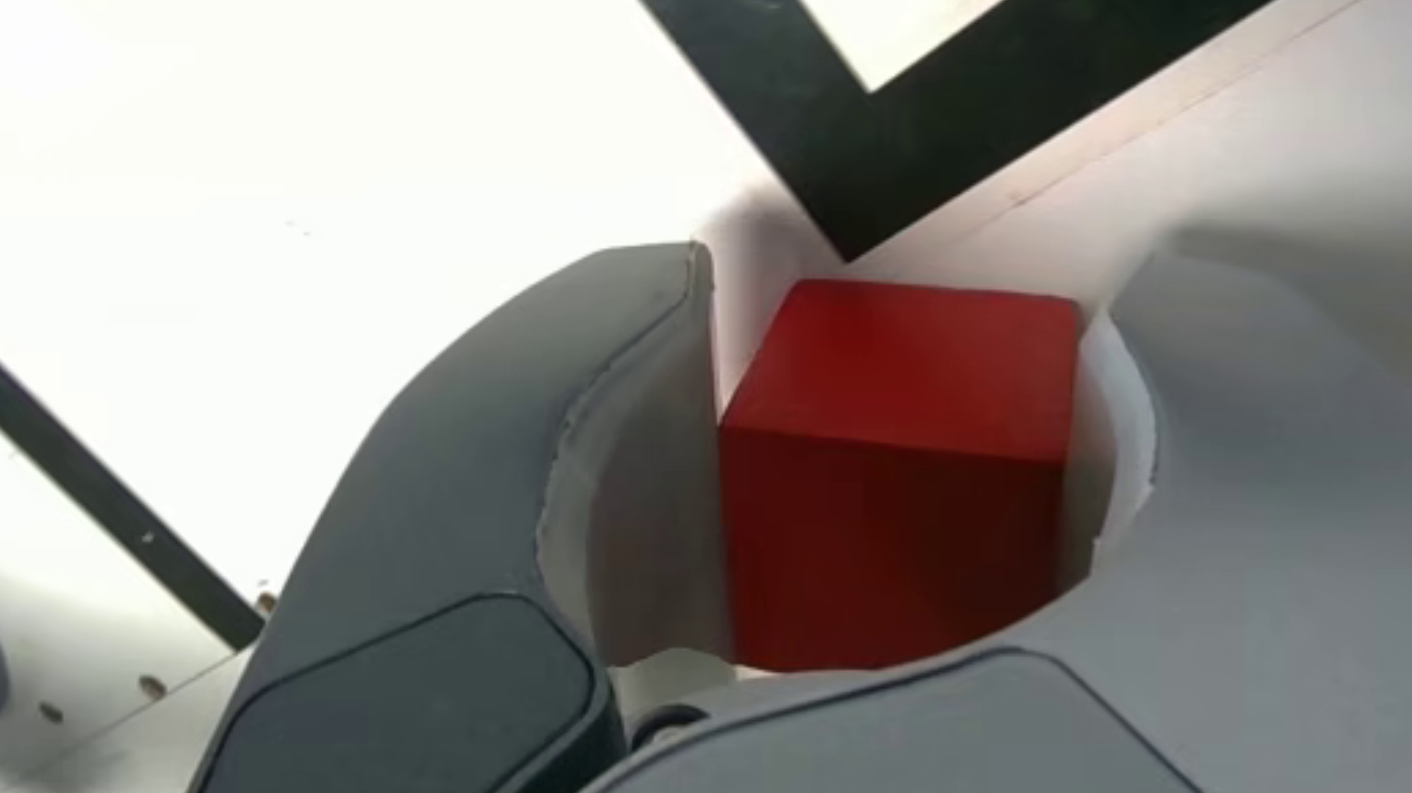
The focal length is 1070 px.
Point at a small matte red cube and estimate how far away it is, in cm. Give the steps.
Pixel: (898, 417)
Edges: (720, 469), (1059, 493)
Apparent span = √((1059 - 720)² + (493 - 469)²) = 340 px
True span ≈ 3.7 cm
Depth = focal length × true span / apparent span = 1070 × 3.7 / 340 = 11.6 cm
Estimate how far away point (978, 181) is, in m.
0.144
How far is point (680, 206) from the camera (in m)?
0.160
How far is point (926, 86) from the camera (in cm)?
14.0
